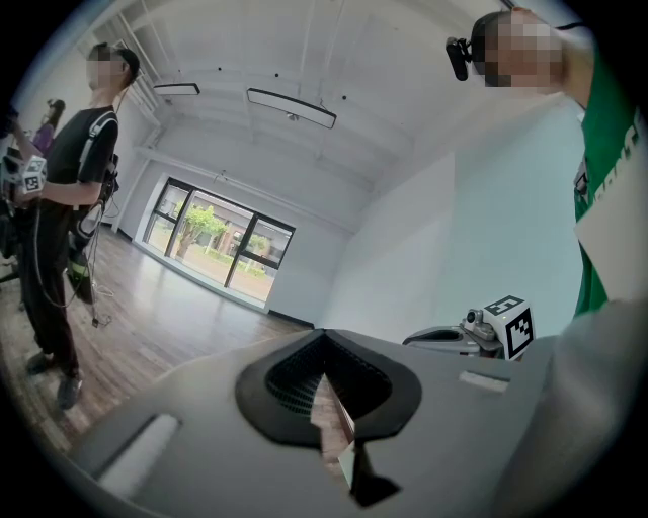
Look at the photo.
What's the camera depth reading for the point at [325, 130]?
2.13 meters

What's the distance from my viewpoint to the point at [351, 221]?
2.88 meters

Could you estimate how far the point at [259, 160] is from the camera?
2.52 meters

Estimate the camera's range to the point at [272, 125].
2.24 meters

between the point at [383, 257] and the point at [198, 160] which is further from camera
the point at [198, 160]

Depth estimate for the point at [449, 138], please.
1.08 meters

